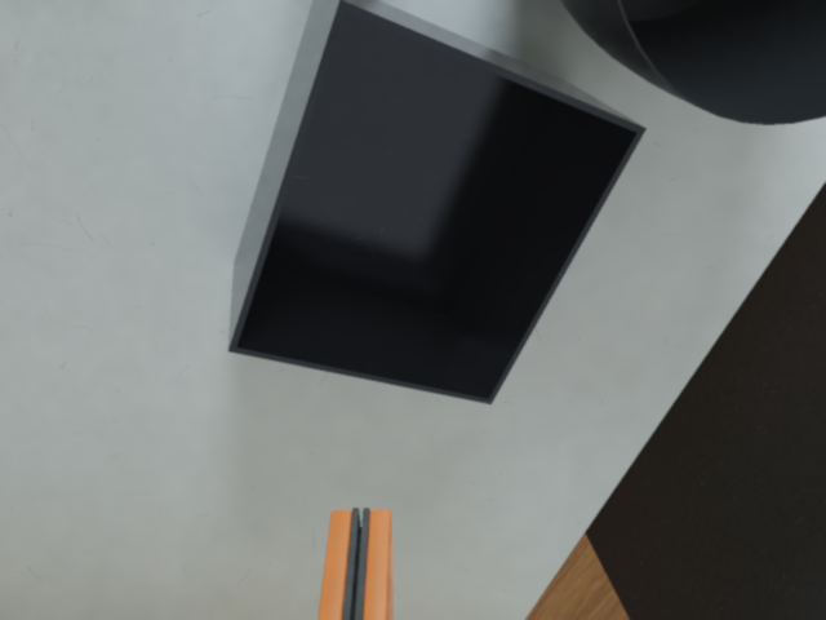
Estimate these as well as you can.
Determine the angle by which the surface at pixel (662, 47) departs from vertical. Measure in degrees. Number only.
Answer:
17
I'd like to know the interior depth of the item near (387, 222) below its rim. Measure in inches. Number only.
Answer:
3.9
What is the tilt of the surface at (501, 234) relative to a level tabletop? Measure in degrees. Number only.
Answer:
90
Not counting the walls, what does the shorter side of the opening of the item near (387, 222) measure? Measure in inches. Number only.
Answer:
6.2
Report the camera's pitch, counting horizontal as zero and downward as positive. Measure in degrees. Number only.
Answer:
56
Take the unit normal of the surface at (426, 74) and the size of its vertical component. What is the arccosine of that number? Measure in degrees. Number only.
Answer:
0
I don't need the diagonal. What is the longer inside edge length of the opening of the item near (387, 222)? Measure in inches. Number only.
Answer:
7.0
